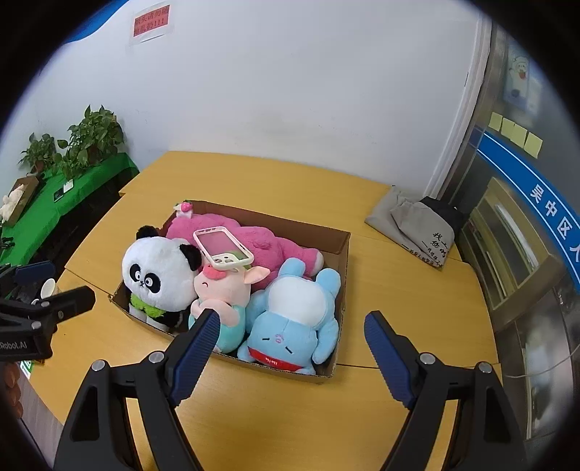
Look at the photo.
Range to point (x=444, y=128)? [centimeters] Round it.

67 cm

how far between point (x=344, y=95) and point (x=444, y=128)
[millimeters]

446 mm

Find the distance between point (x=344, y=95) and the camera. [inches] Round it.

27 in

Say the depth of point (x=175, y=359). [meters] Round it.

0.08 m

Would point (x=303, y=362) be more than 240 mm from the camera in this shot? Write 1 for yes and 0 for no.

1

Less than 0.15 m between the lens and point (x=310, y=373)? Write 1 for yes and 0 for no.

0

